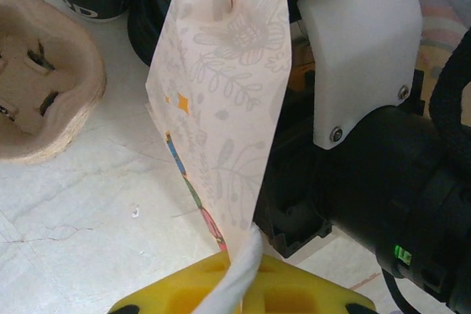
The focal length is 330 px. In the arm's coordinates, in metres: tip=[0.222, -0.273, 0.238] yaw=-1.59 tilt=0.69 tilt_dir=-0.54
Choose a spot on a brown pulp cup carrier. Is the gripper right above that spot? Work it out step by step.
Brown pulp cup carrier: pixel (39, 81)
Where the gripper would land: (144, 215)
Offset right in the picture ≈ -0.085 m
Offset up in the picture ≈ 0.105 m
Picture right, in the arm's axes = (cos(yaw), sin(yaw)) = (cos(-1.59), sin(-1.59)) = (-0.019, -1.000)
Picture up, in the arm's axes = (-sin(yaw), cos(yaw)) = (1.000, -0.019)
Move = offset right · picture right + offset up · picture up = -0.085 · (-0.019, -1.000) + 0.105 · (1.000, -0.019) = (0.107, 0.083) m
New position = tip + move = (0.222, -0.273) + (0.107, 0.083) = (0.329, -0.190) m
Length of the move = √(0.107² + 0.083²) = 0.135 m
Lined up (within 0.02 m)? 0.135 ≥ 0.02, so no
